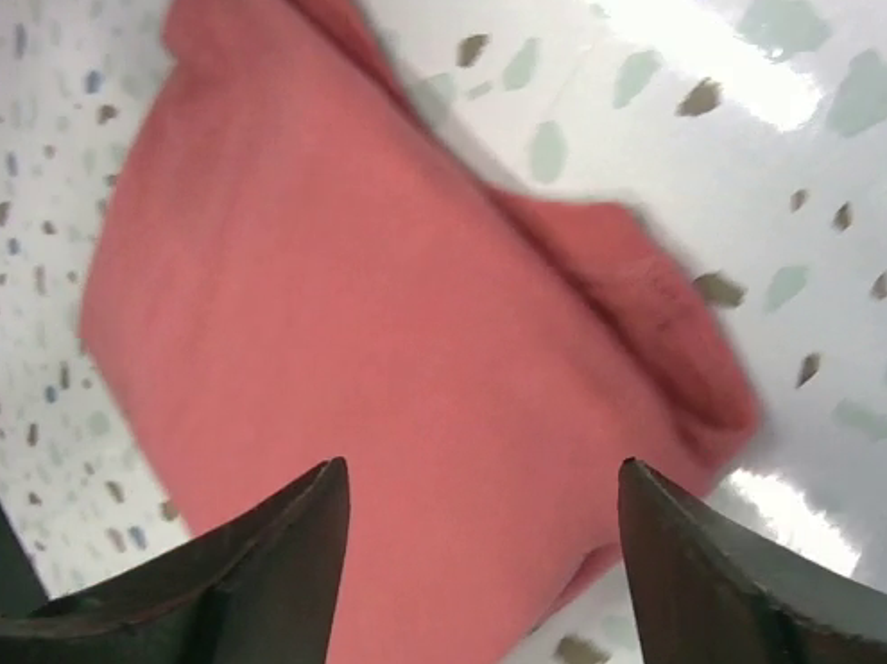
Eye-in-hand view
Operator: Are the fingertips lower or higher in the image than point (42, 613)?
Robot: Higher.
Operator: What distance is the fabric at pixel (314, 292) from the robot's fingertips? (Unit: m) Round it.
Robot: Approx. 0.15m.
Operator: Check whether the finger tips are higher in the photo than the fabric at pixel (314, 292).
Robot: No.
